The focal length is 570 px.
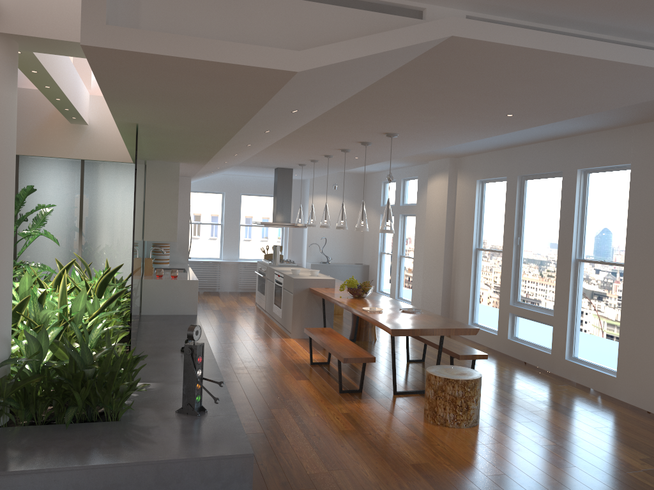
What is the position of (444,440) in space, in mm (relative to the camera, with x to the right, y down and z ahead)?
(897, 1490, 4310)

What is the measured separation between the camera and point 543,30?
299 cm

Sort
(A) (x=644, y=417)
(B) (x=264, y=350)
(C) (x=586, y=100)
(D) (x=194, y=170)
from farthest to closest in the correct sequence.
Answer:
(D) (x=194, y=170) > (B) (x=264, y=350) > (A) (x=644, y=417) > (C) (x=586, y=100)

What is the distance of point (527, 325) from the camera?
7127 mm

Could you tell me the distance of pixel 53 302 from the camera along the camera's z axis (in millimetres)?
4375

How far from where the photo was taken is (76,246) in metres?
7.33

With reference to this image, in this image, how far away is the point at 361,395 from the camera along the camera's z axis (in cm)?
533

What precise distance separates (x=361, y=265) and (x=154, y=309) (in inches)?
233

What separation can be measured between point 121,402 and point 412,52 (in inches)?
101

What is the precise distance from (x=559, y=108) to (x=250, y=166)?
646 cm

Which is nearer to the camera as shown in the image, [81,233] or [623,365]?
[623,365]

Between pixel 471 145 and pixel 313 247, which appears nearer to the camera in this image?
pixel 471 145

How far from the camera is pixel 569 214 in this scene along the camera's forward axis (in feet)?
20.9

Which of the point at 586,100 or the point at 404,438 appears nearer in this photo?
the point at 586,100

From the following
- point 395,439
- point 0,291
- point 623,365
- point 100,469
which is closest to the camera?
point 100,469

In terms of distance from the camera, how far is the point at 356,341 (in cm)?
780

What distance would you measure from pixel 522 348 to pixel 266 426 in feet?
13.0

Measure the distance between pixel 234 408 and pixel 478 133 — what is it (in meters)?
3.36

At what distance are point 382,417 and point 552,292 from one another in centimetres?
307

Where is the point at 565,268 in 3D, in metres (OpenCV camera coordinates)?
(2.69, 0.27, 6.39)

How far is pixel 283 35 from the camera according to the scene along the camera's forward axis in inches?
101

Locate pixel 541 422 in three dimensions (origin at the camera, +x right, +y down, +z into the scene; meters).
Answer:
(1.83, 1.51, 4.83)

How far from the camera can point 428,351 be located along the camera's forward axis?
24.1 feet
